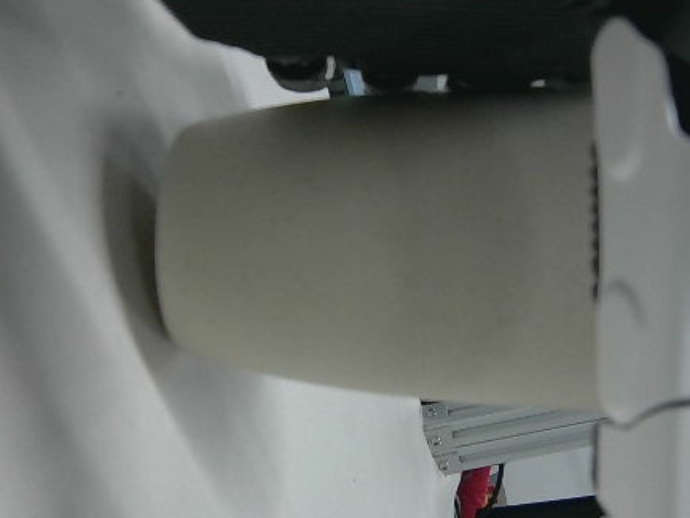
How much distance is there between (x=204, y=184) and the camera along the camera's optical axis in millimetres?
142

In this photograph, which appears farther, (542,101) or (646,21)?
(542,101)

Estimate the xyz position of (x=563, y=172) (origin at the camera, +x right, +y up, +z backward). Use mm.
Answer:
(34, 13, -113)

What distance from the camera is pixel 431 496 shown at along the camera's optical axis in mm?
633

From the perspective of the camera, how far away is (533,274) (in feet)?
0.374

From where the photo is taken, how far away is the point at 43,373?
0.122 m

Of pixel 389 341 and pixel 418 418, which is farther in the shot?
pixel 418 418

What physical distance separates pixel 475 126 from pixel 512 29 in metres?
0.031

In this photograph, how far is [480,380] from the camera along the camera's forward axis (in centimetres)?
12.4

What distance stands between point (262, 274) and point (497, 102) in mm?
51

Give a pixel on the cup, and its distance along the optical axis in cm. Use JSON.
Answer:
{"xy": [380, 255], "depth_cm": 12.2}

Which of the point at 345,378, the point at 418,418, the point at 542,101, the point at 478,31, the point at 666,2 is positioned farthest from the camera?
the point at 418,418

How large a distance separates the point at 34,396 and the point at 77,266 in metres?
0.029

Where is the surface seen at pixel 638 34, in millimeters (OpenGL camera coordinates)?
(30, 23, -74)

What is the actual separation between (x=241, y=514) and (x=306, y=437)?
0.271 feet

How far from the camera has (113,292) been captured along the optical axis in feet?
0.498

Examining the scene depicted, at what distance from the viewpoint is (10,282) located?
0.389ft

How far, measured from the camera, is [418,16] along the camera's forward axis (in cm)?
8.8
